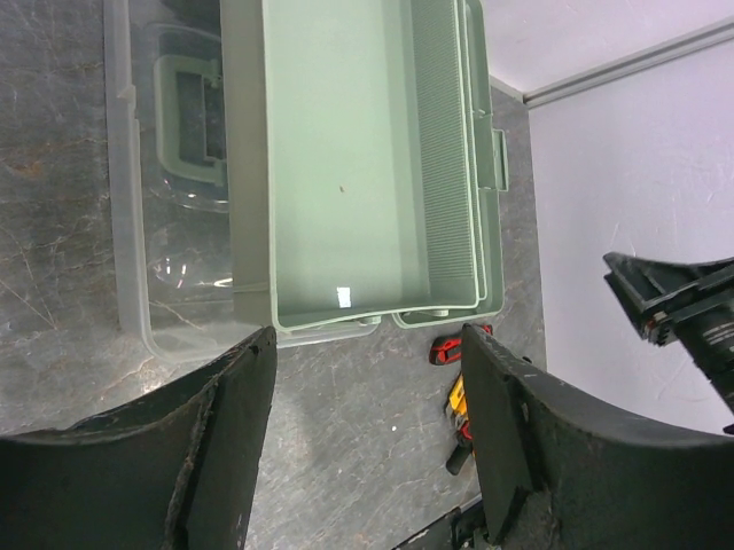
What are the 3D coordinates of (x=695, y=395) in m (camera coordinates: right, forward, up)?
(0.561, 0.775, -0.209)

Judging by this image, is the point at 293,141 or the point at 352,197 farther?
the point at 352,197

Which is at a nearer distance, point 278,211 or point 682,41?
point 278,211

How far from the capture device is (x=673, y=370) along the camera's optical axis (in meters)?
0.798

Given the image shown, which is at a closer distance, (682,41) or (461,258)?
(461,258)

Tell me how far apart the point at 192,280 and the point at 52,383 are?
5.23 inches

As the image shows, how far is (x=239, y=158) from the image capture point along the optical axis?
0.232 meters

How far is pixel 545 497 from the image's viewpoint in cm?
7.5

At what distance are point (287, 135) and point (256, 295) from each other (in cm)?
10.3

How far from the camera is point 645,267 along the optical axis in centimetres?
47.6

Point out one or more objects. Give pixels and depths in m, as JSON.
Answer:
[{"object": "tray", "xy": [367, 149], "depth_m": 0.312}]

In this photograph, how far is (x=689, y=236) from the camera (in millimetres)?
778

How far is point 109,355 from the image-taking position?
361 mm

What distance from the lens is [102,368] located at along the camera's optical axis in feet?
1.173

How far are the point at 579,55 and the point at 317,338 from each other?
715mm

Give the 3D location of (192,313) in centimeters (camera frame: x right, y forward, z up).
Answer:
(-16.7, 41.1, -3.4)

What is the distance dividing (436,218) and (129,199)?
215 millimetres

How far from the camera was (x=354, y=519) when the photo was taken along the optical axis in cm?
53.1
